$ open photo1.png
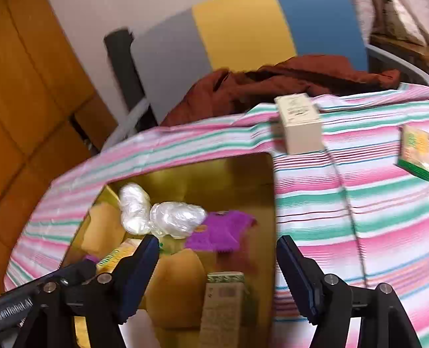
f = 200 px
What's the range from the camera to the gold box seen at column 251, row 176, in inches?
~9.4 in
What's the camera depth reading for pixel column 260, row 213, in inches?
~8.7 in
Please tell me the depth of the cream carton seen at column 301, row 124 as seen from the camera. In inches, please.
~9.3 in
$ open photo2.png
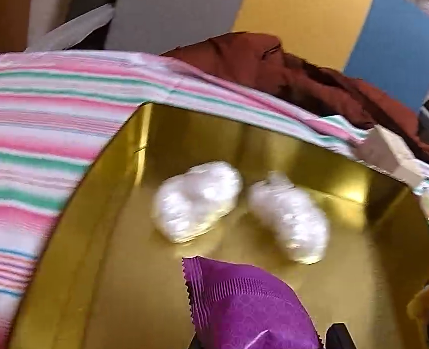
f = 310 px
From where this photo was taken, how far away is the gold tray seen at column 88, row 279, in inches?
~6.9 in
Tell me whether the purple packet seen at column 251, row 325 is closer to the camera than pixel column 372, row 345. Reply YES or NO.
YES
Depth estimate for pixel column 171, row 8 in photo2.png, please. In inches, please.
~33.1 in
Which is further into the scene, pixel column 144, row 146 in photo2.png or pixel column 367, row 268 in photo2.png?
pixel column 144, row 146 in photo2.png
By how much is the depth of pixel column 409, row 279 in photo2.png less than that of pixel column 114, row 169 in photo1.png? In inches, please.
9.6 in
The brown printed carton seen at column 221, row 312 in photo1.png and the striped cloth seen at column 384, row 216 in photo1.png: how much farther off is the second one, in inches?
~1.1 in
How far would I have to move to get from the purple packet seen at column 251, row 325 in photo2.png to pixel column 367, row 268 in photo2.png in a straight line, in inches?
~7.7 in
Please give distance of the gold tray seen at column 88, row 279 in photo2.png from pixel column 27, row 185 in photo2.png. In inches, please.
~4.6 in
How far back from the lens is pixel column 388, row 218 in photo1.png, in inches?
~5.9 in
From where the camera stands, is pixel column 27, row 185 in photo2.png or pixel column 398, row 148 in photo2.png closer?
pixel column 27, row 185 in photo2.png
